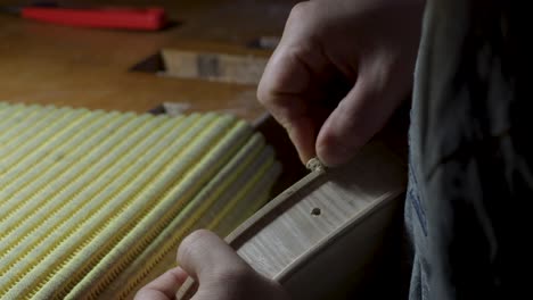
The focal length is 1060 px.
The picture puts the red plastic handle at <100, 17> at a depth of 109.8 cm.
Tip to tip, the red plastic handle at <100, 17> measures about 15.0 cm.
